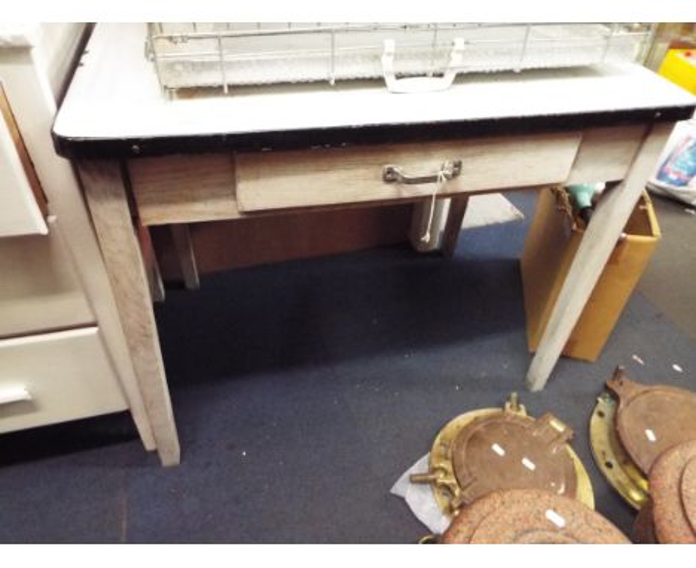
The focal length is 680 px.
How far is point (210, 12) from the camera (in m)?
1.068
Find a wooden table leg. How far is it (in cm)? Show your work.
Position in the image: (131, 295)
Edges: (95, 161), (173, 464)
Apparent size = √((173 − 95)² + (464 − 161)²) = 313 px
Actual size ≈ 53.4 cm
Depth = focal length × actual size / apparent size = 680 × 53.4 / 313 = 116.0 cm
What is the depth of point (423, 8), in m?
1.091
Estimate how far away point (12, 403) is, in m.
1.307
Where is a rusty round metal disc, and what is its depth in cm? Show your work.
Position in the image: (531, 521)
Edges: (455, 518), (628, 540)
Apparent size = √((628 − 455)² + (540 − 518)²) = 174 px
Actual size ≈ 24.7 cm
Depth = focal length × actual size / apparent size = 680 × 24.7 / 174 = 96.5 cm
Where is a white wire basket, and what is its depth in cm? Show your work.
Position in the image: (378, 51)
Edges: (150, 55), (650, 37)
Apparent size = √((650 − 150)² + (55 − 37)²) = 500 px
Actual size ≈ 82.6 cm
Depth = focal length × actual size / apparent size = 680 × 82.6 / 500 = 112.3 cm
